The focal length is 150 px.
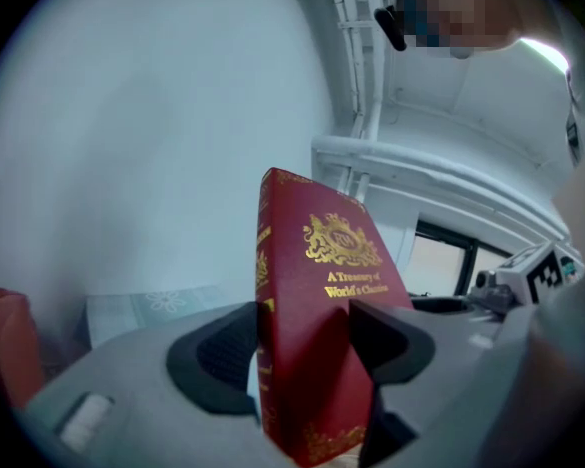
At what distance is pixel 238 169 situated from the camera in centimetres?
70.0

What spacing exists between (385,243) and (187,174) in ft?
5.42

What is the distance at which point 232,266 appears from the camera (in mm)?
871

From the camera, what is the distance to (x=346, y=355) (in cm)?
7.7

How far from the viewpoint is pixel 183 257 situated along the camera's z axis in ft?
1.91

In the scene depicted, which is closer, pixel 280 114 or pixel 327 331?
pixel 327 331

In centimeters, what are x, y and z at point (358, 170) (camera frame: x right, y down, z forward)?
(62.3, -60.4, 129.1)

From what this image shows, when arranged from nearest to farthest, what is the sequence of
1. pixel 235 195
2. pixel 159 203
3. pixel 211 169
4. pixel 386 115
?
1. pixel 159 203
2. pixel 211 169
3. pixel 235 195
4. pixel 386 115

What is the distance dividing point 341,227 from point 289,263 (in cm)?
6.1

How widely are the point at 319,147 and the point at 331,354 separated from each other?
1450mm

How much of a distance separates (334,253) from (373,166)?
1400mm

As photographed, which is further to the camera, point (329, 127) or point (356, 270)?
point (329, 127)

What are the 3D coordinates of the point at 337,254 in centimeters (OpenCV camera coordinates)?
(3.5, 1.6, 11.3)

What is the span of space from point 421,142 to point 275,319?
6.503ft

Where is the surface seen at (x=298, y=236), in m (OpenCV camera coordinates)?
(0.004, 0.002, 0.108)

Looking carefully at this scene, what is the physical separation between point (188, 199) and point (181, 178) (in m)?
0.09

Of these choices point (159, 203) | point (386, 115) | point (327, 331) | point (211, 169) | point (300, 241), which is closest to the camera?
point (327, 331)

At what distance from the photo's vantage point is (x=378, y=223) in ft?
4.68

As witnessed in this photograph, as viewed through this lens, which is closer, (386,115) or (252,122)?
(252,122)

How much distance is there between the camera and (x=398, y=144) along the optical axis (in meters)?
1.21

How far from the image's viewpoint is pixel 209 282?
74.1cm

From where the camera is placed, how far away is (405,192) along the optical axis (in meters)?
1.34

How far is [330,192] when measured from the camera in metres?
0.15
